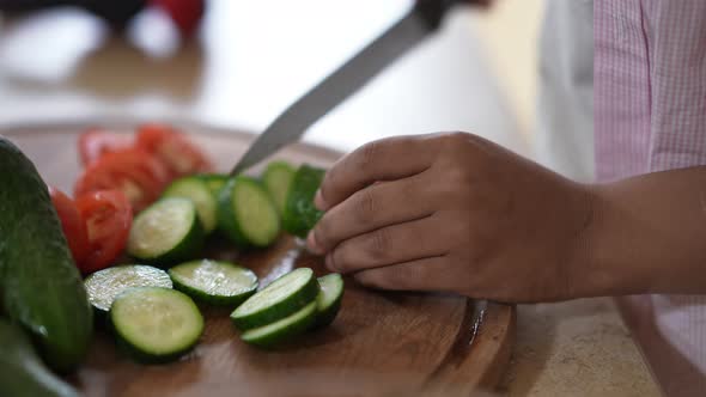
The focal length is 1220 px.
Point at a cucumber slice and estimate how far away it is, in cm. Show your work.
Position in the image: (156, 323)
Edges: (110, 315), (202, 331)
Size in pixels = sqrt((202 - 110)^2 + (331 - 315)^2) = 93 px
Physical size ≈ 3.8 cm
Distance from the camera = focal length * physical size / size in pixels = 1220 * 3.8 / 93 = 49.8 cm
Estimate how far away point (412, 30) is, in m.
0.630
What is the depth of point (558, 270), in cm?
51.6
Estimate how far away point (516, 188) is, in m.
0.505
